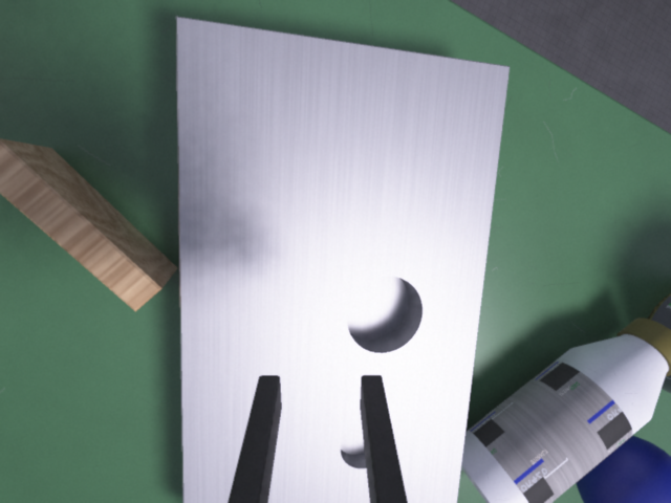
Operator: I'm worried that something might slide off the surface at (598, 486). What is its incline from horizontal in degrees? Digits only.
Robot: 88
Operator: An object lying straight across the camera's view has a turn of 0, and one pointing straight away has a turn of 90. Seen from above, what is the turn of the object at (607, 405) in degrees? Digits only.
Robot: 33
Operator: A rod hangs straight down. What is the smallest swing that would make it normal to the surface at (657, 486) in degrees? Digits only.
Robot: 49
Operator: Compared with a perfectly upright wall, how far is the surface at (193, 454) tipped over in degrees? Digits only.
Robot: 90
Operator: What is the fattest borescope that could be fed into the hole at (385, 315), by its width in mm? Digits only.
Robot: 35
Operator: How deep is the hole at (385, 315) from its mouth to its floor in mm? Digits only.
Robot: 15
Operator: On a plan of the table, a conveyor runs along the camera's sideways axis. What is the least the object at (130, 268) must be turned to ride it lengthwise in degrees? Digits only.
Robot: 50
